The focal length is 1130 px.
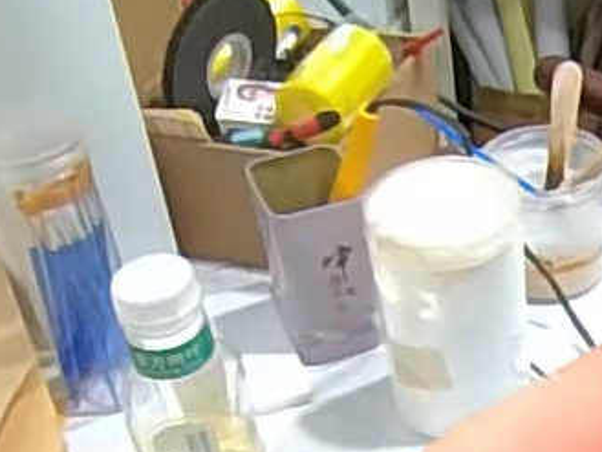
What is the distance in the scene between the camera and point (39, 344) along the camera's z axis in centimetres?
72.4

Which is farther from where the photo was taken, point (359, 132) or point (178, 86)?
point (178, 86)

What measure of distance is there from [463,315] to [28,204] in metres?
0.240

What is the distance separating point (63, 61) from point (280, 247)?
0.162 m

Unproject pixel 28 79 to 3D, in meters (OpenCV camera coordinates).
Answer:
(-0.149, -0.080, 0.656)

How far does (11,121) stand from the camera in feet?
2.140

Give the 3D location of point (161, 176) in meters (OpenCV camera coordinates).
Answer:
(-0.093, -0.033, 0.787)

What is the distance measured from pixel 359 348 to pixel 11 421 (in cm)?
20.9

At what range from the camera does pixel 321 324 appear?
2.302 ft

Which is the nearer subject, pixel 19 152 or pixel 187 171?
pixel 19 152

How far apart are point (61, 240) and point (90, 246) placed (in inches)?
0.97

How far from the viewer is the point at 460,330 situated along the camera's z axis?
591 millimetres

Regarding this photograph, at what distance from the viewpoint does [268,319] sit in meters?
0.766

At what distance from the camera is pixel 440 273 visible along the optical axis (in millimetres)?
575

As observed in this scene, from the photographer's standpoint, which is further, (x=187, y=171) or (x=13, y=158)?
(x=187, y=171)

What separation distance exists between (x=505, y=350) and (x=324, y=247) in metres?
0.132

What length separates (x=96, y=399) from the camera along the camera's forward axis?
0.719 meters

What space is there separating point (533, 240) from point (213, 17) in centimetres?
26.0

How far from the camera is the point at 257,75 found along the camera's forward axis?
0.815 meters

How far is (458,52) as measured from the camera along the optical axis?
1958mm

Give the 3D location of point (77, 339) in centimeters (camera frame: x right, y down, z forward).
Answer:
(-13.2, 6.9, 69.7)
